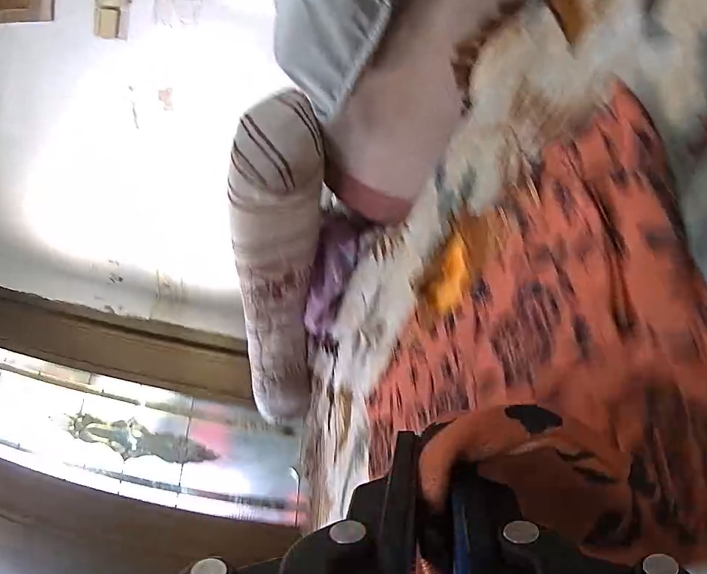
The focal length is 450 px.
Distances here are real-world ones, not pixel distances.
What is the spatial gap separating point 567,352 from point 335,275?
61.0 centimetres

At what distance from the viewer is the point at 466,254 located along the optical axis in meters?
0.412

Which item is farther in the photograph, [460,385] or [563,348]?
[460,385]

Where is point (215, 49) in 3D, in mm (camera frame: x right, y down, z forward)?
(-303, -493, 825)

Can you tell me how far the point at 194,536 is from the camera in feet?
3.740

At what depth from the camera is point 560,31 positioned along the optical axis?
33.9cm

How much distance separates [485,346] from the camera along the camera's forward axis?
33.8 centimetres

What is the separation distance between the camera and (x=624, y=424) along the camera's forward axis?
178 mm

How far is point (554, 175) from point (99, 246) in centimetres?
146.4

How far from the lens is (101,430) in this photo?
124.9cm

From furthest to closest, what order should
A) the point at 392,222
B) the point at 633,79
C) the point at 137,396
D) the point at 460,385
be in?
the point at 137,396 > the point at 392,222 > the point at 460,385 > the point at 633,79

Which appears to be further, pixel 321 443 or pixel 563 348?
pixel 321 443

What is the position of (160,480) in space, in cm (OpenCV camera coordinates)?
(-62.2, 57.4, 122.4)

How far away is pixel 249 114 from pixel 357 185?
0.766 feet

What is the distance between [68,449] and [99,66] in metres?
1.101

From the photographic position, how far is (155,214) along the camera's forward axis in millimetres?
1226

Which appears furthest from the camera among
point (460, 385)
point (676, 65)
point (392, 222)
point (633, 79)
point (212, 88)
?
point (212, 88)

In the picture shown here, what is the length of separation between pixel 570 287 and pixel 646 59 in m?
0.164

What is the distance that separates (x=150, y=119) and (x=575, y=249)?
1031mm

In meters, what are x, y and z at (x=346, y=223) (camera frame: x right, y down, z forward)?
(-0.015, -0.118, 0.840)

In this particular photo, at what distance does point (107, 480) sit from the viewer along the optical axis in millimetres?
1170

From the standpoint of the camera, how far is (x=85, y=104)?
92.4cm
